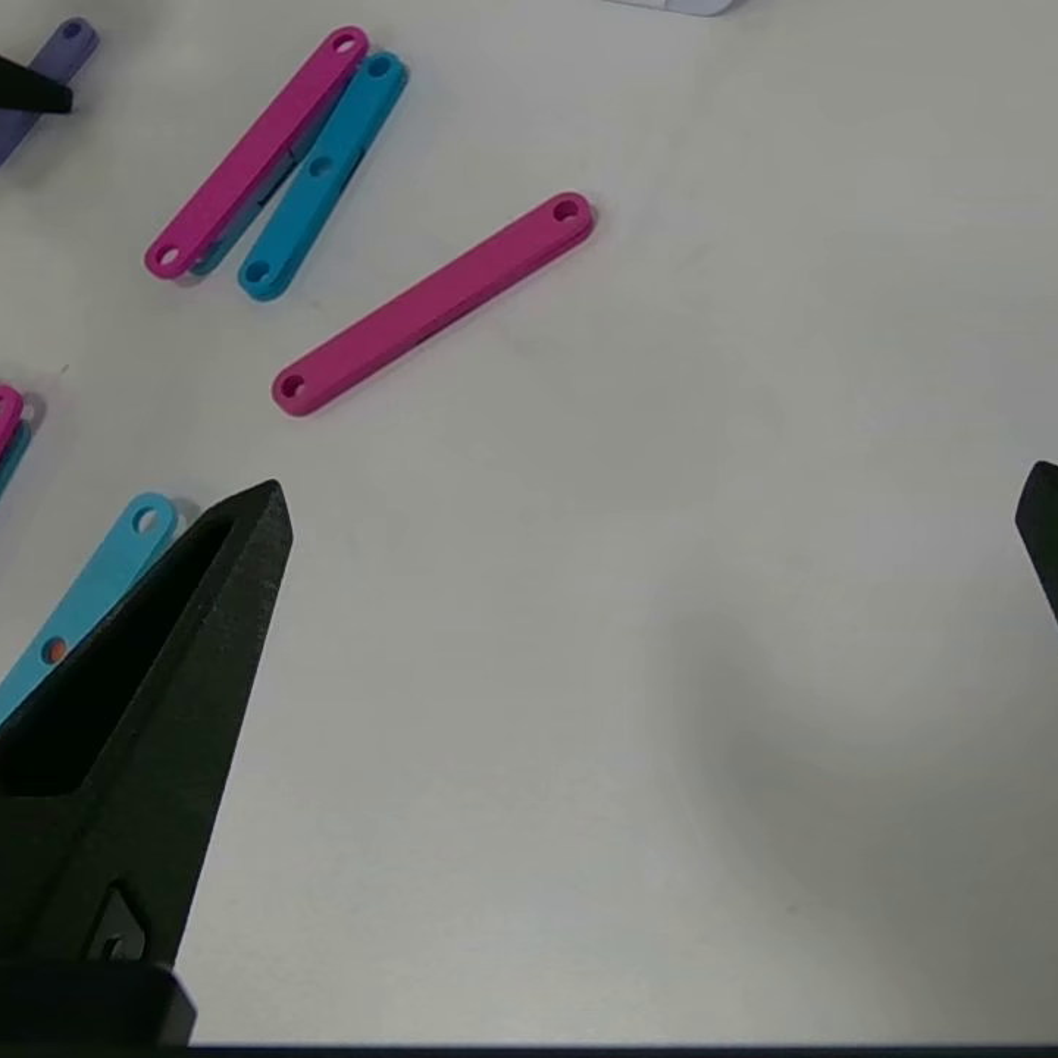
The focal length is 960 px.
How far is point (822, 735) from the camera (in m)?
0.254
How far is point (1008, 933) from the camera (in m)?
0.227
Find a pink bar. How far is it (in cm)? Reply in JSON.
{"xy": [551, 229], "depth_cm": 32.8}
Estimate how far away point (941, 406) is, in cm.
28.4
